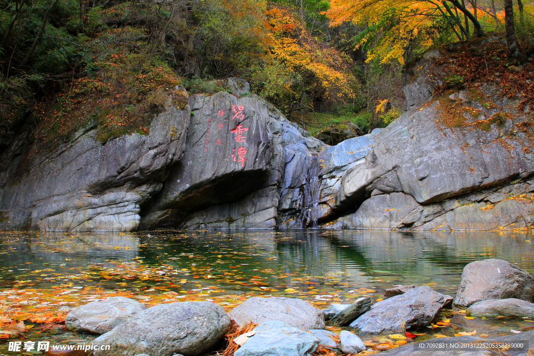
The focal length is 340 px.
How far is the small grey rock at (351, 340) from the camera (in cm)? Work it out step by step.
Edges: (340, 342), (363, 342)
True size ~ 18.9 cm
Size in pixels = 363 - 340 = 23 px
Depth = focal length * true size / size in pixels = 340 * 18.9 / 23 = 279.4 cm
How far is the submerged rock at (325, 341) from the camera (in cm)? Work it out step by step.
Edges: (309, 331), (340, 345)
True size ~ 28.3 cm
Size in pixels = sqrt((340 - 309)**2 + (345 - 331)**2) = 34 px
Depth = focal length * true size / size in pixels = 340 * 28.3 / 34 = 283.0 cm
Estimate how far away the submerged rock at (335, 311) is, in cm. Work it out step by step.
Edges: (325, 320), (349, 304)
True size ~ 30.9 cm
Size in pixels = sqrt((349 - 325)**2 + (320 - 304)**2) = 29 px
Depth = focal length * true size / size in pixels = 340 * 30.9 / 29 = 362.3 cm
